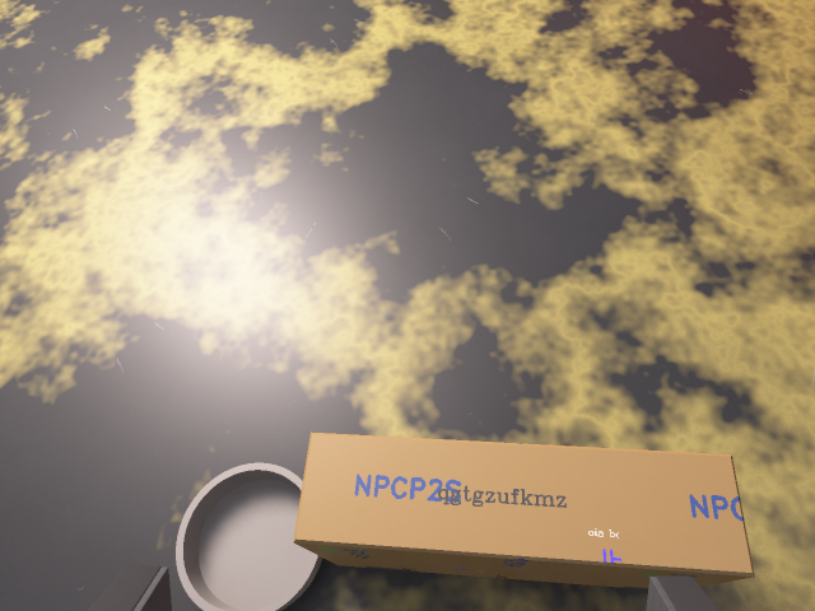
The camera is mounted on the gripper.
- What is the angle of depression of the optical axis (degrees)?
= 61
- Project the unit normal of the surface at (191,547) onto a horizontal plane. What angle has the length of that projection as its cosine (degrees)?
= 5
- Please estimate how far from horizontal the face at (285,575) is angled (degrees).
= 0
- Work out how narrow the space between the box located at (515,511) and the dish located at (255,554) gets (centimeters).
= 0.4
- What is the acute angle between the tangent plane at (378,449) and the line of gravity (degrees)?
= 90
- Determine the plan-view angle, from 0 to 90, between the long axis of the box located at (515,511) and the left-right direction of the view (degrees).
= 4
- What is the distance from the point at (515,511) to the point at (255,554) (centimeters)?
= 11.2
